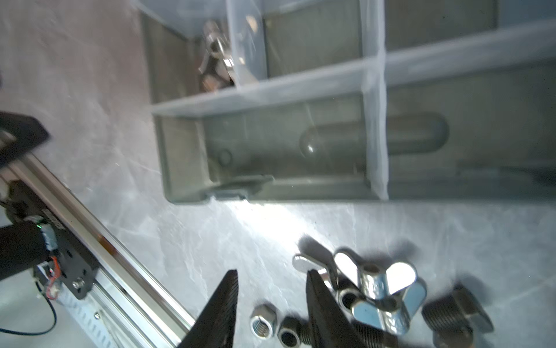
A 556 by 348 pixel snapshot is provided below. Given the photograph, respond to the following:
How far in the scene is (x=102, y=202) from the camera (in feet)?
0.82

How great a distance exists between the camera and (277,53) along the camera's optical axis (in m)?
0.16

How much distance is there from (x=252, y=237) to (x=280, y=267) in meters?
0.04

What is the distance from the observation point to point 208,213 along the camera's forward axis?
0.655 ft

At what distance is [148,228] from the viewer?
9.05 inches

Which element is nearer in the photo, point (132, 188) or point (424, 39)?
point (424, 39)

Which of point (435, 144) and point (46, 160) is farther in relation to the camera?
point (46, 160)

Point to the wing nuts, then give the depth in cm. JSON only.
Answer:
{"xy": [376, 283], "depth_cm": 14.2}

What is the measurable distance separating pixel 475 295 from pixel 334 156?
133mm

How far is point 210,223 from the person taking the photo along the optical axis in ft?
0.66

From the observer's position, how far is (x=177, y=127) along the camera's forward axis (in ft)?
0.52

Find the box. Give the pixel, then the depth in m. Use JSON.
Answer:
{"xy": [186, 157], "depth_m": 0.166}

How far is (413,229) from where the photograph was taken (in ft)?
0.47

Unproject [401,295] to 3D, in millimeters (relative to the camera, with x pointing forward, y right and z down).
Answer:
(144, 96, 88)

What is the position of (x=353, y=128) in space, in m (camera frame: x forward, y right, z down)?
(0.145, 0.061, -0.028)

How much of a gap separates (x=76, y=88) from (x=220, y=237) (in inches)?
9.78

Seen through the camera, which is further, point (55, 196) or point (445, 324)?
point (55, 196)

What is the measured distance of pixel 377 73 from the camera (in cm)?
9.1

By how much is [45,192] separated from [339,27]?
1.441ft
